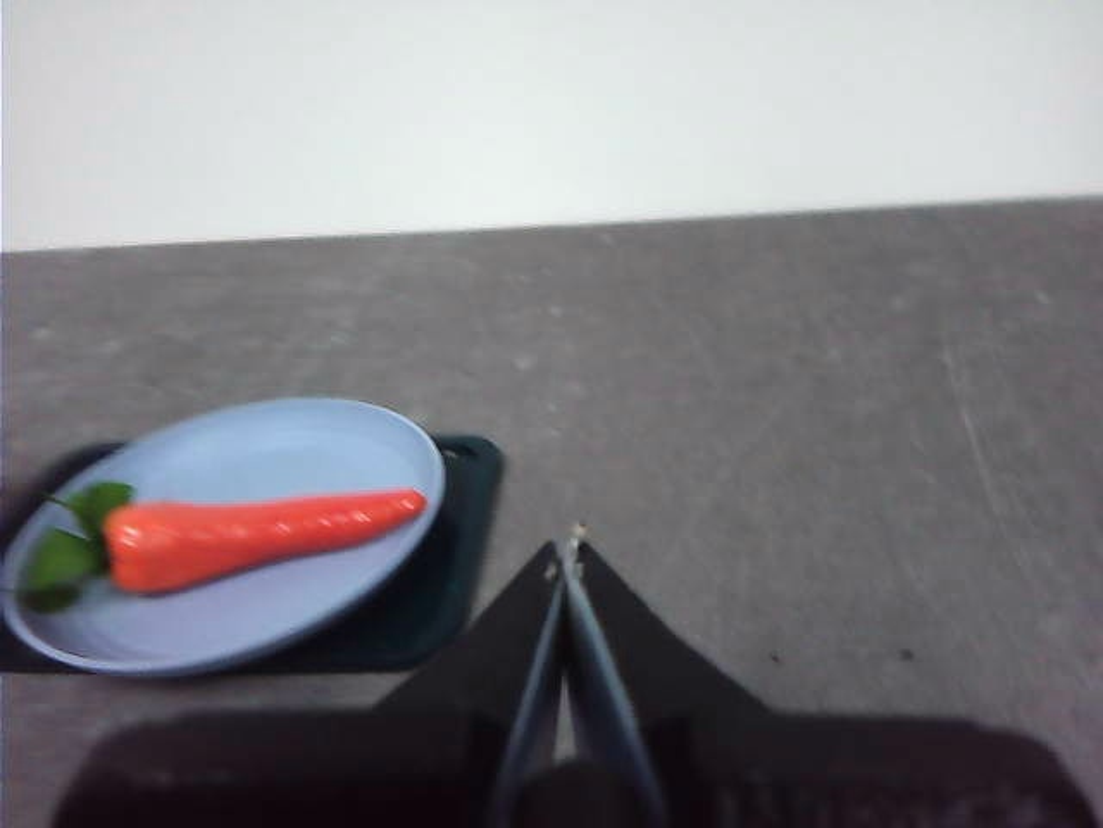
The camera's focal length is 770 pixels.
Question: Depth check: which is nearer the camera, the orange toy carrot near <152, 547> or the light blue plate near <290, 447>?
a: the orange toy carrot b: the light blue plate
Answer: a: the orange toy carrot

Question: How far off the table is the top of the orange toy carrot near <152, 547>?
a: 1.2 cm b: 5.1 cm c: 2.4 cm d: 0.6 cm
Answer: b: 5.1 cm

